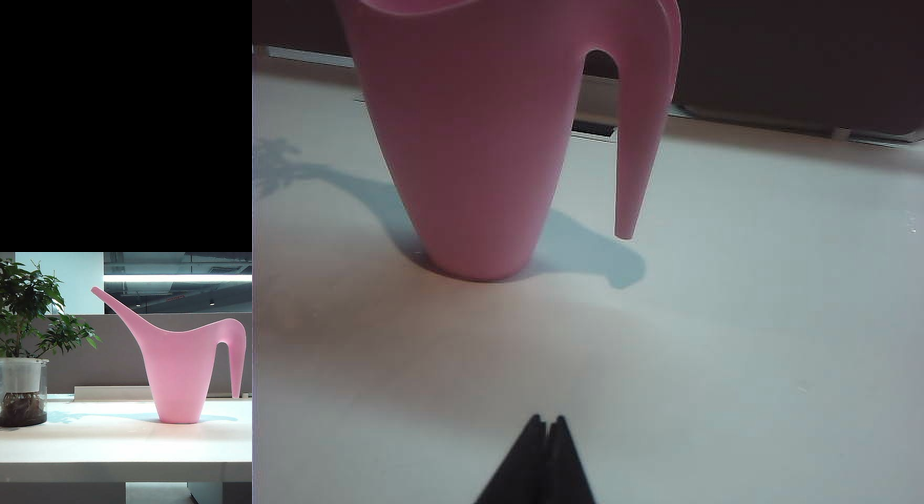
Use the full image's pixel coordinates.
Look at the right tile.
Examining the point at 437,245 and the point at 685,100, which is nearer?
the point at 437,245

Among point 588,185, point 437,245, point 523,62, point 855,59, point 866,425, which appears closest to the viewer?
point 523,62

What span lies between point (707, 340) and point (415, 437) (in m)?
0.19

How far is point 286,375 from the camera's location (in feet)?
0.90

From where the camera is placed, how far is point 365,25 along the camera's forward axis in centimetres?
23.4

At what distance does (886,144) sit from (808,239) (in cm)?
38.8

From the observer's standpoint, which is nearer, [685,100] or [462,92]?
[462,92]

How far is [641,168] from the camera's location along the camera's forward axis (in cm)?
29.8

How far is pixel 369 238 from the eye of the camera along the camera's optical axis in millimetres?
398

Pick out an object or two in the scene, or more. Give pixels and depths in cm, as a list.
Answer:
- can [478, 138]: 26.8 cm

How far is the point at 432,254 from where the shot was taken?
357mm

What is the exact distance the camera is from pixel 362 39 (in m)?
0.24

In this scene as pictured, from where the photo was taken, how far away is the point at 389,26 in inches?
9.04

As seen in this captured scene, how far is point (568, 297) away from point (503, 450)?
13.2 centimetres

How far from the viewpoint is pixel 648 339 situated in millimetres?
322

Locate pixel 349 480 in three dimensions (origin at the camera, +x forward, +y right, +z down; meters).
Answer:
(0.225, -0.114, 0.108)

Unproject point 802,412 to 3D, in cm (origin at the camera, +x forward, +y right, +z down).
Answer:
(28.0, 12.1, 9.5)

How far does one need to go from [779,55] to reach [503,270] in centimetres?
53.0
